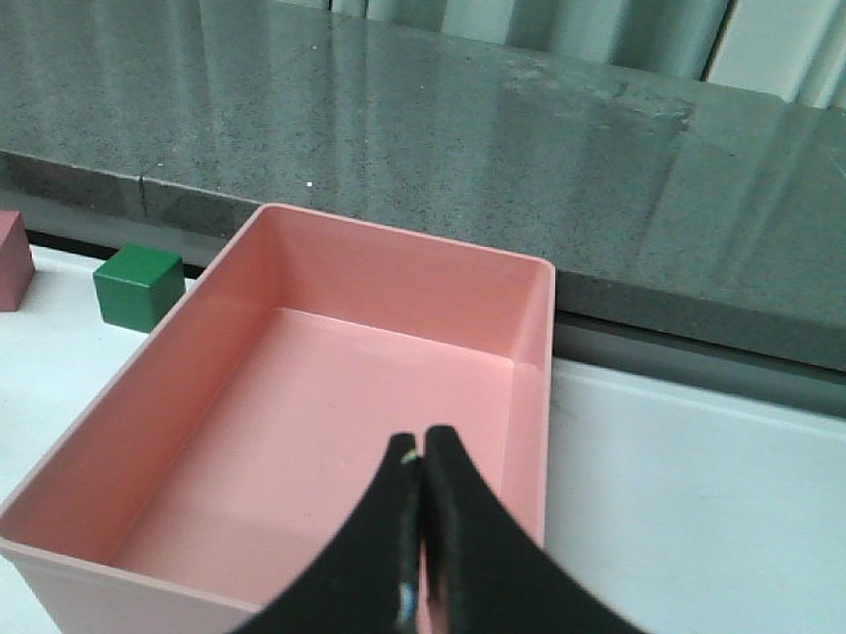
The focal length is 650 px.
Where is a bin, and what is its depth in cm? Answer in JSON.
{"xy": [541, 316], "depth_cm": 48.4}
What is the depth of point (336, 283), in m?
0.536
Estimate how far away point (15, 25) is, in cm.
78.2
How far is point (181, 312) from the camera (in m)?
0.401
